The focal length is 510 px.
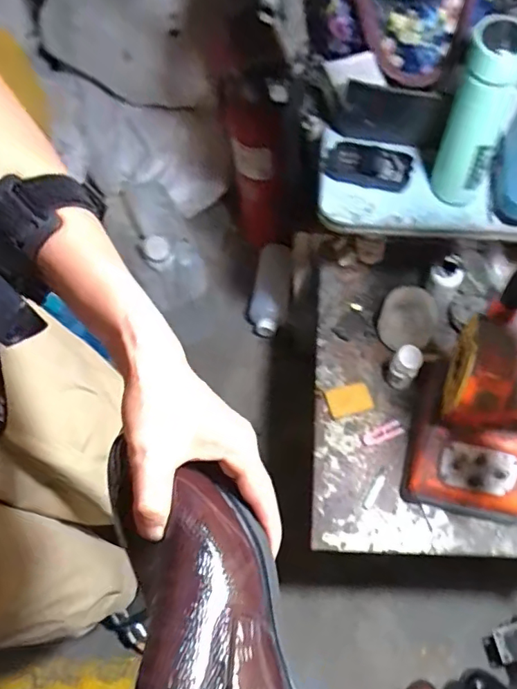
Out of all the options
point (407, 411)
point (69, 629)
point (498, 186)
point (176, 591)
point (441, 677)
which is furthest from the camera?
point (441, 677)

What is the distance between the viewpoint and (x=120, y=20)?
1.344 metres

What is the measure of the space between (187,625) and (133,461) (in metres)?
0.090

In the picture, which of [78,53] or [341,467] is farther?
[78,53]

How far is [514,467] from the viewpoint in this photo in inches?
26.47

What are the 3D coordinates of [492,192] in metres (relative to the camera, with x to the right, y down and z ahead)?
(0.320, -0.195, 0.737)

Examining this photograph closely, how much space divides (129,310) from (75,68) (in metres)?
1.273

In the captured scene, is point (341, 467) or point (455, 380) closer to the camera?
point (455, 380)

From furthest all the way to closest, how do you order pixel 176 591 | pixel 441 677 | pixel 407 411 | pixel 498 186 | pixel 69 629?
pixel 441 677
pixel 407 411
pixel 498 186
pixel 69 629
pixel 176 591

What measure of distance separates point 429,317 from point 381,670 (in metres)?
0.739

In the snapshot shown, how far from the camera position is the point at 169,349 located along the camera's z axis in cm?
32.6

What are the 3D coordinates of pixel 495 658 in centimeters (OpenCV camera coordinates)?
(50.3, 66.2, 91.3)

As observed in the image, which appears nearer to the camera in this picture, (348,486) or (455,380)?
(455,380)

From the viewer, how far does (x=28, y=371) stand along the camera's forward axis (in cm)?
51.6

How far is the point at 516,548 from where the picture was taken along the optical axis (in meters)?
0.688

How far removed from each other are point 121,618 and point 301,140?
3.068 ft

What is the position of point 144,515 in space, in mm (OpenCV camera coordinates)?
(-62, 93, 274)

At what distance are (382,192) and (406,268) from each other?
18.2 centimetres

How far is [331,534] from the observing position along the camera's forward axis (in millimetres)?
732

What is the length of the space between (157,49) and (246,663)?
1.345 m

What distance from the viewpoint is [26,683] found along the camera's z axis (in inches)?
40.27

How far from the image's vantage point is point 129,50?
4.477 ft

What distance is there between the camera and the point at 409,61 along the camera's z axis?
0.714 meters
